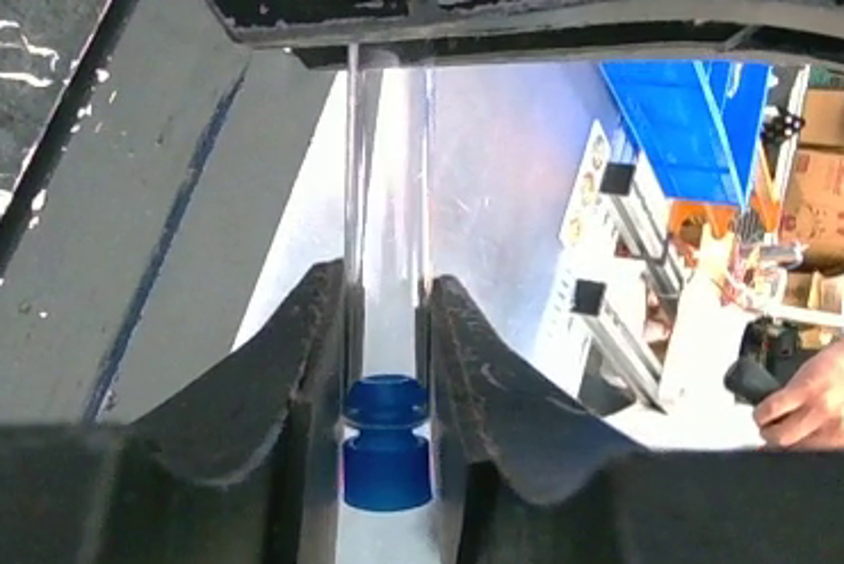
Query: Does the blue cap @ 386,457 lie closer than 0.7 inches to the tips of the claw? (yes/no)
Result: No.
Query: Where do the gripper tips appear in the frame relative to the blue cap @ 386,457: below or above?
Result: Above.
